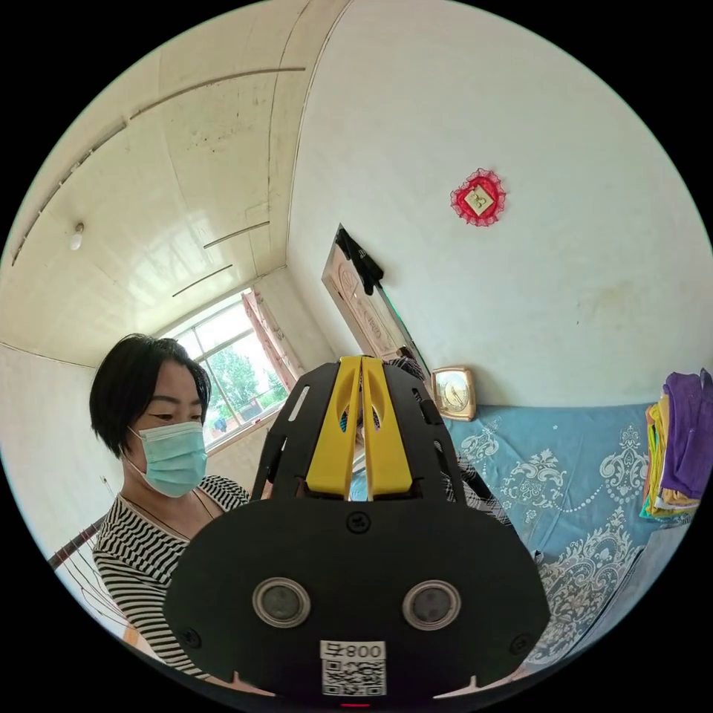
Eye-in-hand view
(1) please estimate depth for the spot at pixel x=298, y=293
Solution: 137.9 inches
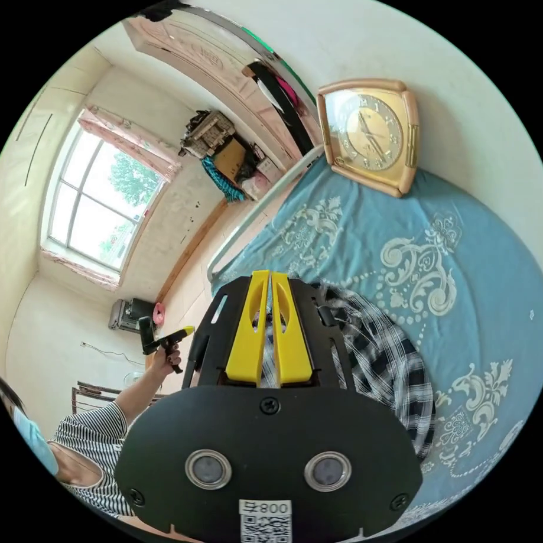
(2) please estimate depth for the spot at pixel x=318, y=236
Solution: 21.7 inches
